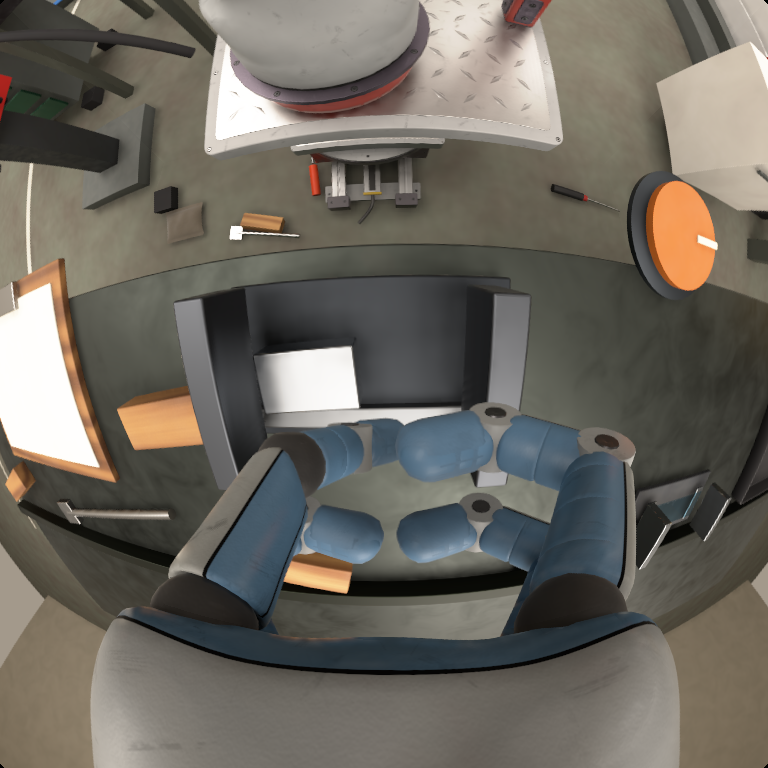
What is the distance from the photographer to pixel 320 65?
0.480ft

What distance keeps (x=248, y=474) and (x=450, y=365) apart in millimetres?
207

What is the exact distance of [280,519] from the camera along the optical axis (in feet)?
0.187

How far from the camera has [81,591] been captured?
2314 mm

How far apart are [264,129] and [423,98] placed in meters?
0.147

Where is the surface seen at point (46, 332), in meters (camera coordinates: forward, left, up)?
(0.245, 0.421, 0.064)

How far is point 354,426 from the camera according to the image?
0.362 feet

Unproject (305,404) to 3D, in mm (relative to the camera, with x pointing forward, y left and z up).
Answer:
(235, 58, -15)

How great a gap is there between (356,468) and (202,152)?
1368 millimetres

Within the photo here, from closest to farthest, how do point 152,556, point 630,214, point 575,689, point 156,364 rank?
point 575,689 < point 630,214 < point 156,364 < point 152,556

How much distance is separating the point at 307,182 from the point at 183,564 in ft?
3.854

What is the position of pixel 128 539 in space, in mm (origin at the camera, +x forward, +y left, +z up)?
(388, 434, -264)

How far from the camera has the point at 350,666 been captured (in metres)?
0.024

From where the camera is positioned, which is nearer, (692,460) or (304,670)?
(304,670)

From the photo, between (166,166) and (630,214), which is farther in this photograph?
(166,166)

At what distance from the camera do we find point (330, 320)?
240 millimetres

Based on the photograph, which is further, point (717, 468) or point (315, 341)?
point (717, 468)

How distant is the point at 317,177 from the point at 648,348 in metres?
1.048

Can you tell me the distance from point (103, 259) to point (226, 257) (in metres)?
0.697

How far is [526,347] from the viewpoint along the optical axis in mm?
161

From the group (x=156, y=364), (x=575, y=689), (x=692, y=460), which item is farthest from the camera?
(x=692, y=460)

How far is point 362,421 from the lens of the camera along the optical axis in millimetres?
121

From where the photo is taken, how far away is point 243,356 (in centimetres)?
20.9
